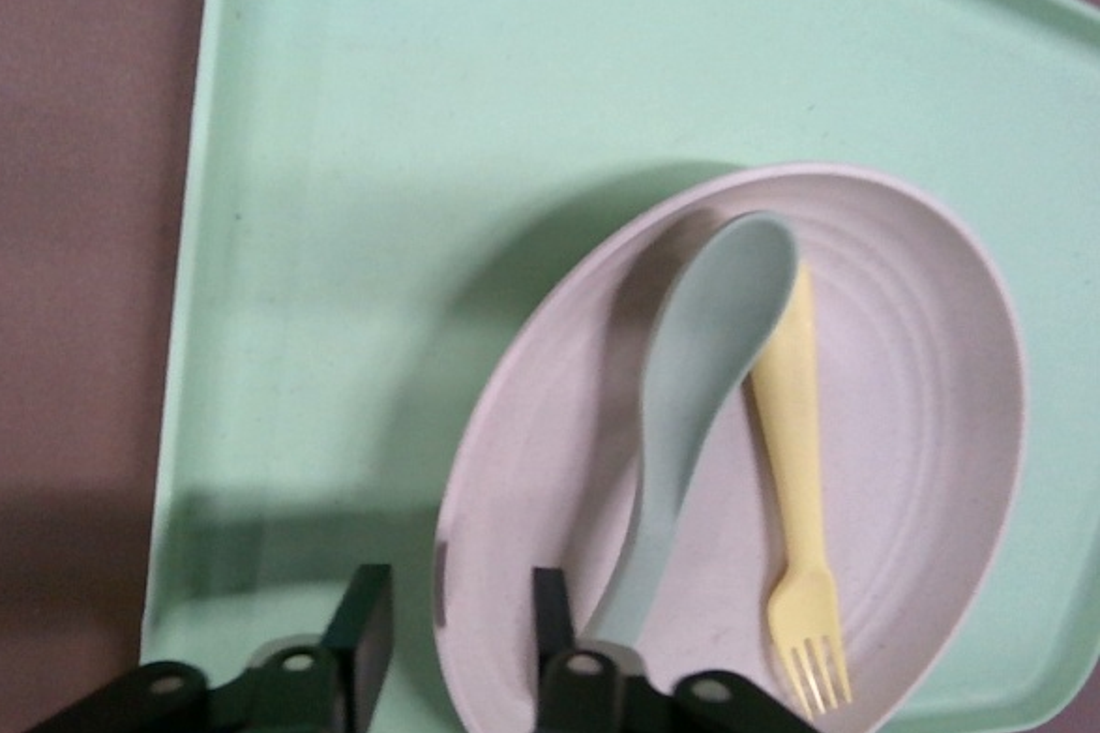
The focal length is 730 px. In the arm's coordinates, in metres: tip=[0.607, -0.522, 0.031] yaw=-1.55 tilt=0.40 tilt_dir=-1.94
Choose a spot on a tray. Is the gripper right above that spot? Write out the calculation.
Tray: pixel (388, 128)
Spot straight below the gripper: (455, 626)
Offset right in the picture ≈ -0.005 m
Offset up in the picture ≈ 0.112 m
Picture right, in the arm's axes = (cos(yaw), sin(yaw)) = (cos(-1.55), sin(-1.55)) = (0.021, -1.000)
Picture up, in the arm's axes = (-sin(yaw), cos(yaw)) = (1.000, 0.021)
Move = offset right * picture right + offset up * picture up = -0.005 * (0.021, -1.000) + 0.112 * (1.000, 0.021) = (0.112, 0.007) m
Target = tip + move = (0.607, -0.522) + (0.112, 0.007) = (0.719, -0.515) m
Distance to move = sqrt(0.112^2 + 0.007^2) = 0.112 m
Lined up (within 0.02 m)? 0.112 >= 0.02, so no
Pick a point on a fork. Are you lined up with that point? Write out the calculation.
Fork: pixel (795, 469)
Spot straight below the gripper: (455, 626)
Offset right in the picture ≈ 0.114 m
Offset up in the picture ≈ 0.014 m
Picture right, in the arm's axes = (cos(yaw), sin(yaw)) = (cos(-1.55), sin(-1.55)) = (0.021, -1.000)
Picture up, in the arm's axes = (-sin(yaw), cos(yaw)) = (1.000, 0.021)
Move = offset right * picture right + offset up * picture up = 0.114 * (0.021, -1.000) + 0.014 * (1.000, 0.021) = (0.016, -0.114) m
Target = tip + move = (0.607, -0.522) + (0.016, -0.114) = (0.623, -0.636) m
Distance to move = sqrt(0.016^2 + (-0.114)^2) = 0.115 m
Lined up (within 0.02 m)? 0.115 >= 0.02, so no
